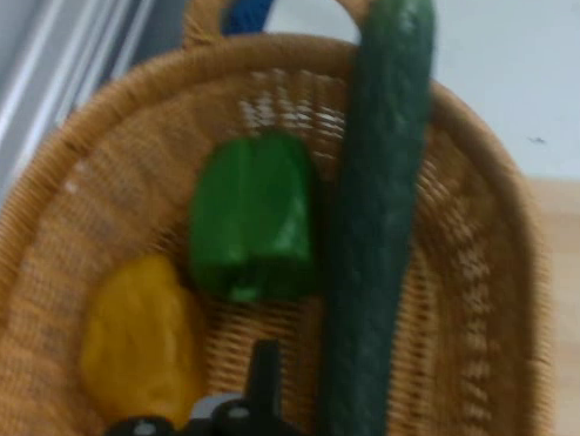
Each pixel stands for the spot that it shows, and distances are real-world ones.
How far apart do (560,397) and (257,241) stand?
6.86 inches

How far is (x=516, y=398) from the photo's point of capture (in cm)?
29.8

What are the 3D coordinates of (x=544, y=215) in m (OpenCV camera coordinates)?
(0.142, -0.001, 0.394)

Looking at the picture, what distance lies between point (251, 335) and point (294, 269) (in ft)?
0.195

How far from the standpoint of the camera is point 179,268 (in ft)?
1.181

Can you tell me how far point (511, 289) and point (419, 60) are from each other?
110 millimetres

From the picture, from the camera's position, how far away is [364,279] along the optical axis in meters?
0.308

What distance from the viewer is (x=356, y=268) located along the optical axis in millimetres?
309

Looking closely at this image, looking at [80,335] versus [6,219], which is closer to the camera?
[6,219]

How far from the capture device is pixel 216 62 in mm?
370

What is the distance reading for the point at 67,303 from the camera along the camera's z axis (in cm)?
38.3

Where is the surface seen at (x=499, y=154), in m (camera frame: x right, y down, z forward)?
(0.095, -0.029, 0.322)

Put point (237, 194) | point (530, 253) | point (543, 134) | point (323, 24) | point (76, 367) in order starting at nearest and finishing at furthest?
point (530, 253) → point (237, 194) → point (76, 367) → point (543, 134) → point (323, 24)

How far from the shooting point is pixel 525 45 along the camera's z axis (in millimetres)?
450

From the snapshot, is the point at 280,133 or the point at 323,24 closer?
the point at 280,133

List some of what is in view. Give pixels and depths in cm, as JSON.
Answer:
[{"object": "yellow pepper", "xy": [143, 340], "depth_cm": 33.5}, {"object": "green pepper", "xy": [255, 220], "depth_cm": 33.4}, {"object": "cucumber", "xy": [378, 222], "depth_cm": 30.8}]

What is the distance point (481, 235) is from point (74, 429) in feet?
0.752

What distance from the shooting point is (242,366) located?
375 millimetres
